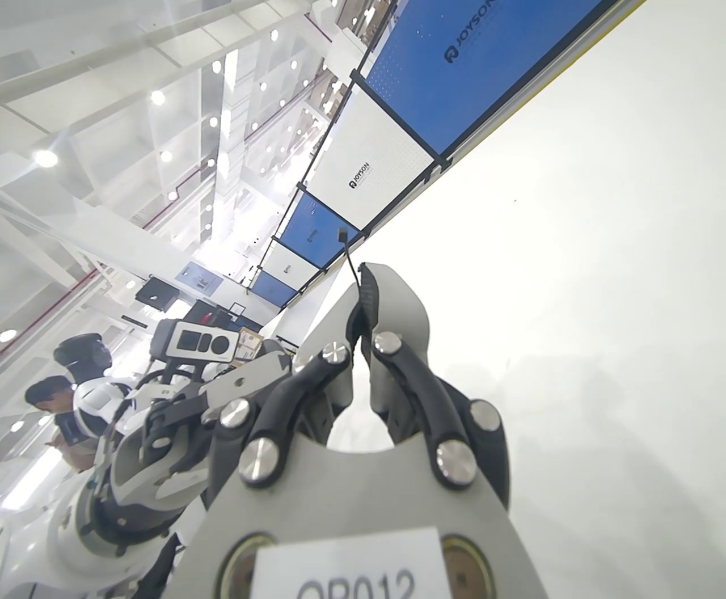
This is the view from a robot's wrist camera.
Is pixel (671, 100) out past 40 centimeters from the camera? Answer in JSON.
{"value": false}

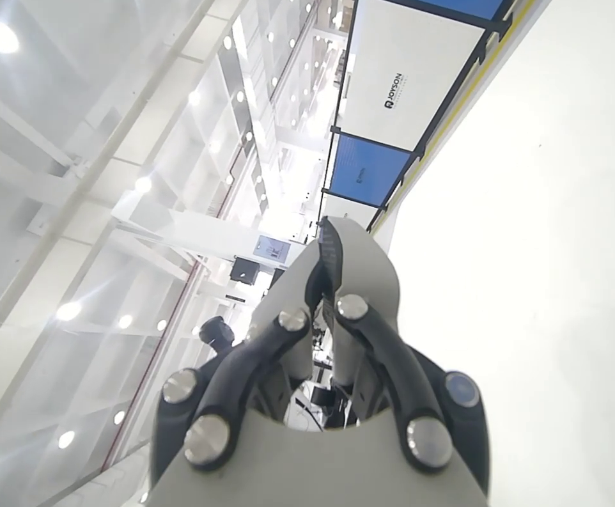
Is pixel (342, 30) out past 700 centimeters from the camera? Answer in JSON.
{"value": true}

